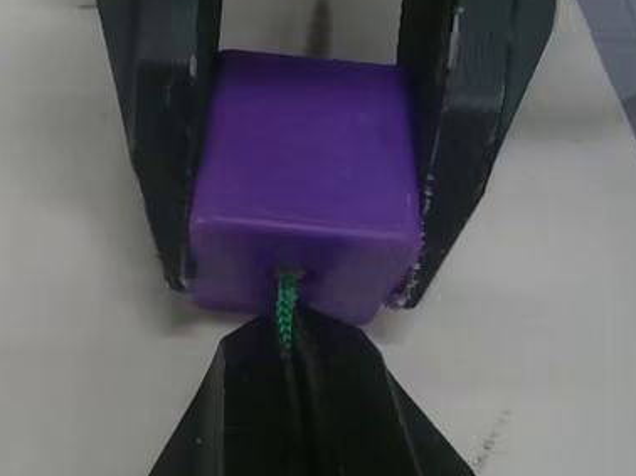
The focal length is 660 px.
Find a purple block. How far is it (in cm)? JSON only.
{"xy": [305, 185], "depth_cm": 8.6}
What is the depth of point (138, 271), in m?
0.111
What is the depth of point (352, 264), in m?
0.088
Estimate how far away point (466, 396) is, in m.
0.101
